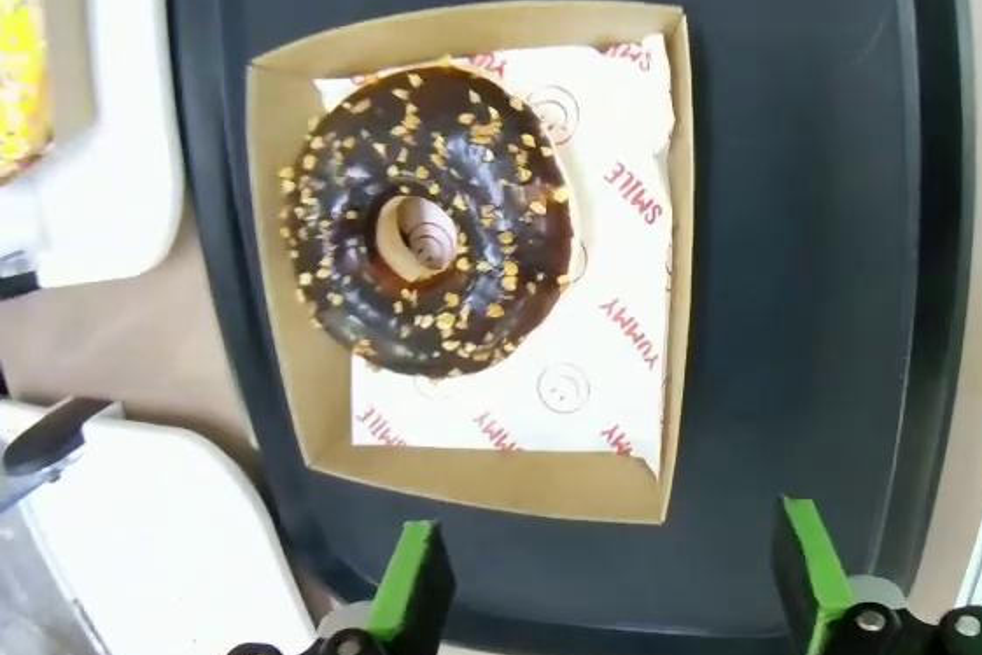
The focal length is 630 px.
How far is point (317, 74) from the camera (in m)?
0.18
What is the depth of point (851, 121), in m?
0.17
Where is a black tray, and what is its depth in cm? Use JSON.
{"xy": [830, 279], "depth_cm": 18.4}
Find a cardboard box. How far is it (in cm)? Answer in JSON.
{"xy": [592, 487], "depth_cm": 20.9}
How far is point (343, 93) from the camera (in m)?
0.19
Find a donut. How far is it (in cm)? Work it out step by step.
Location: (426, 216)
Edge pixels: (390, 74), (465, 373)
Size in pixels = √((465 - 390)² + (373 - 74)²) = 308 px
Real size ≈ 9.1 cm
Depth = focal length × real size / size in pixels = 630 × 9.1 / 308 = 18.6 cm
